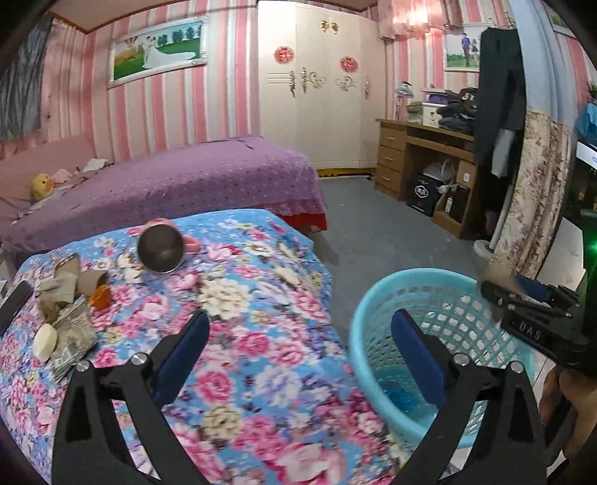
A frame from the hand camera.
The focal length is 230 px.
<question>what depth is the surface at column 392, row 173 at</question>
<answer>Looks like 1.963 m.</answer>
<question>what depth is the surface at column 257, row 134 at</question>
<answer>Looks like 2.230 m.</answer>
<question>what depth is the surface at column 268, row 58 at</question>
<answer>Looks like 1.723 m.</answer>
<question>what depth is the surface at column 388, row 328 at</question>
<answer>Looks like 0.329 m.</answer>
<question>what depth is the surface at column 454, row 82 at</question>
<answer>Looks like 1.399 m.</answer>
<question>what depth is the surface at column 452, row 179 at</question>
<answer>Looks like 1.490 m.</answer>
